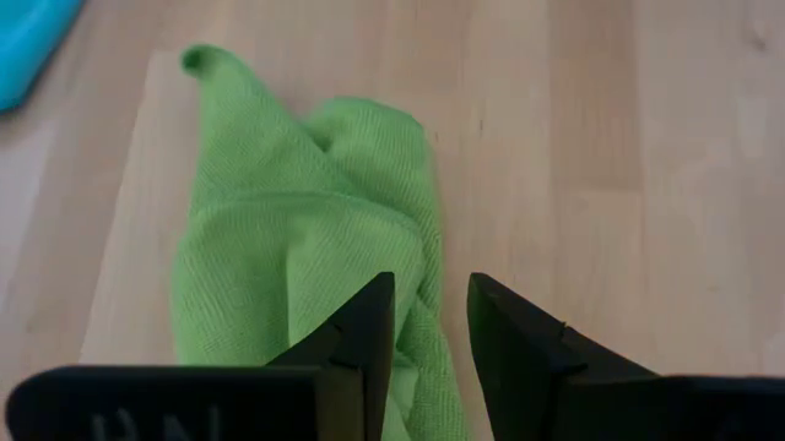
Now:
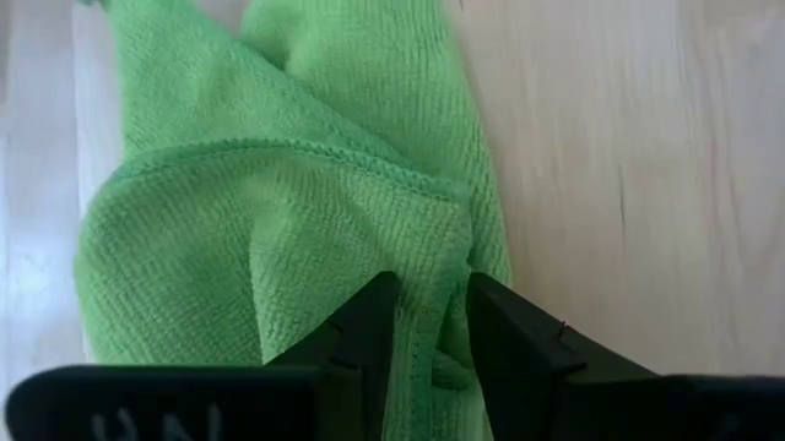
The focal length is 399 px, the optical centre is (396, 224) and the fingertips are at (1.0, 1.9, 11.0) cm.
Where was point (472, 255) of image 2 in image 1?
[420, 288]
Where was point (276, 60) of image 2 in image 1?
[322, 146]
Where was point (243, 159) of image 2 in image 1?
[293, 203]
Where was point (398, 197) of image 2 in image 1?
[391, 233]
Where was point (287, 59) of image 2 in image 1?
[330, 147]
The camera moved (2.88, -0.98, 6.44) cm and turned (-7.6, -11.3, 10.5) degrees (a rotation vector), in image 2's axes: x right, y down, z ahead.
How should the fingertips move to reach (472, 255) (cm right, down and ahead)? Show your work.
Same point in image 1: (420, 288)
Lens distortion: small
With the camera's turn undone = (420, 288) rotated by (7.6, 11.3, -10.5) degrees = (507, 223)
Shift in x = 507 − 472 = 35 px
Pixels from centre = 507 − 396 = 111 px
Depth = (focal length × move right − pixels from centre × move ahead) / shift = (399 × 2.88 − 111 × 6.44) / 35 = (1149.12 − 714.84) / 35 = 434.28 / 35 = 12.4 cm
Right of the camera = (x − centre x) × depth / focal length = (472 − 396) × 12.4 / 399 = 2.4 cm
Down from the camera = (y − centre y) × depth / focal length = (255 − 224) × 12.4 / 399 = 1.0 cm
From the fingertips = (right, down, depth) − fingertips = (2.4, 1.0, 12.4) − (1.0, 1.9, 11.0) = (1.4, -0.9, 1.4) cm
Between the fingers? no
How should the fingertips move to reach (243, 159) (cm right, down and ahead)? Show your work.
Same point in image 1: (293, 203)
Lens distortion: small
With the camera's turn undone = (293, 203) rotated by (7.6, 11.3, -10.5) degrees = (366, 163)
Shift in x = 366 − 243 = 123 px
Pixels from centre = 366 − 396 = -30 px
Depth = (focal length × move right − pixels from centre × move ahead) / shift = (399 × 2.88 − (-30) × 6.44) / 123 = (1149.12 − (-193.2)) / 123 = 1342.32 / 123 = 10.9 cm
Right of the camera = (x − centre x) × depth / focal length = (243 − 396) × 10.9 / 399 = -4.2 cm
Down from the camera = (y − centre y) × depth / focal length = (159 − 224) × 10.9 / 399 = -1.8 cm
From the fingertips = (right, down, depth) − fingertips = (-4.2, -1.8, 10.9) − (1.0, 1.9, 11.0) = (-5.2, -3.7, -0.1) cm
Between the fingers? no
